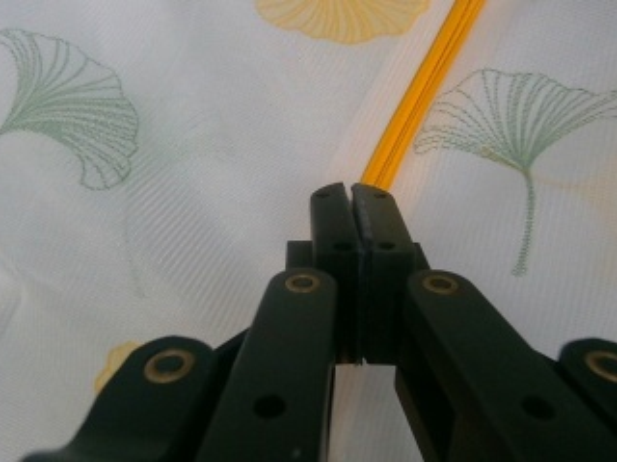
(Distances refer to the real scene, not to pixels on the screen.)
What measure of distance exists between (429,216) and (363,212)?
0.04 m

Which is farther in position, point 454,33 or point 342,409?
point 454,33

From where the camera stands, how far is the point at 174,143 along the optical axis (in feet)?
0.40

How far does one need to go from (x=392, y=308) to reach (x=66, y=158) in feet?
0.34

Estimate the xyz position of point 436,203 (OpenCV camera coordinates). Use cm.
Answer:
(3.7, -0.8, 11.9)

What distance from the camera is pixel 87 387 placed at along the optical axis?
0.11m

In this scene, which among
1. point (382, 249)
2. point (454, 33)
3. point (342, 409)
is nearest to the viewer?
point (382, 249)

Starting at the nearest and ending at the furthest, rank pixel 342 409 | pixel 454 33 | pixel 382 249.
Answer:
1. pixel 382 249
2. pixel 342 409
3. pixel 454 33

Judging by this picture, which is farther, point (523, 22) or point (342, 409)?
point (523, 22)

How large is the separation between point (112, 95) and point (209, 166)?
3.7 centimetres

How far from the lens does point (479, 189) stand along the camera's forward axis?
0.12 m

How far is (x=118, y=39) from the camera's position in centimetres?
13.0

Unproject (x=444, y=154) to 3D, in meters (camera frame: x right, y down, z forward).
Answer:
(0.040, -0.022, 0.122)

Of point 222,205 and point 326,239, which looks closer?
point 326,239

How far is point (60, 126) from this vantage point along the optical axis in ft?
0.40

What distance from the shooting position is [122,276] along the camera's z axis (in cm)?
11.4

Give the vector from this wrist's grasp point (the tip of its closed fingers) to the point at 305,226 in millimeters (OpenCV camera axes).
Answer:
(-9, 3, 9)

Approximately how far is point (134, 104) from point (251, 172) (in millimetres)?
41

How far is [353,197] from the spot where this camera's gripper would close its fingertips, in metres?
0.01

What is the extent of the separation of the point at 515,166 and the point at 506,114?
17 millimetres

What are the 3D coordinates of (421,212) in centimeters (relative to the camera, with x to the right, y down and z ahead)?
(3.2, -0.5, 11.8)

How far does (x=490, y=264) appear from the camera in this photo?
4.55 inches

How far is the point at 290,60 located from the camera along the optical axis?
0.13 m

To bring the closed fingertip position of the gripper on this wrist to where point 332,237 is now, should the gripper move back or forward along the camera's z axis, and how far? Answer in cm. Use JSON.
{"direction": "back", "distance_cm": 3.1}

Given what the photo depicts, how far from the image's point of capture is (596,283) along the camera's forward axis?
0.12m

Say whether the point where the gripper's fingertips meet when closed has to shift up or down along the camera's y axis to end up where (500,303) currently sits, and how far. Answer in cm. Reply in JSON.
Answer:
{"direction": "down", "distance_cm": 2.4}

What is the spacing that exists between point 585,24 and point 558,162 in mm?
51
